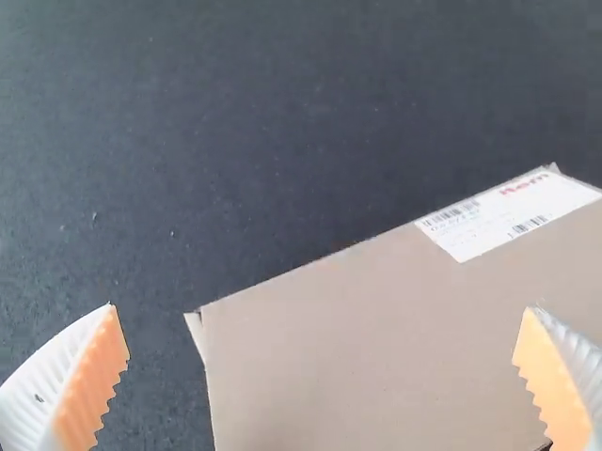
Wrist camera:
Q1. Compute the norm of the vector from point (121,299) to the lid at (377,357). No need to be exact. Write numbers in words.
A1. Eighteen centimetres.

Q2. Tell me how far into the scene the lid at (377,357) sits, measured from the camera. No need to be exact. Write numbers in words.
A2. Eighteen centimetres.

Q3. whats closer to the camera point (514,160) or the white label at (507,211)
A3. The white label at (507,211).

Q4. Find the depth of point (2,223). No need to be exact. Write numbers in words.
A4. Thirty centimetres.

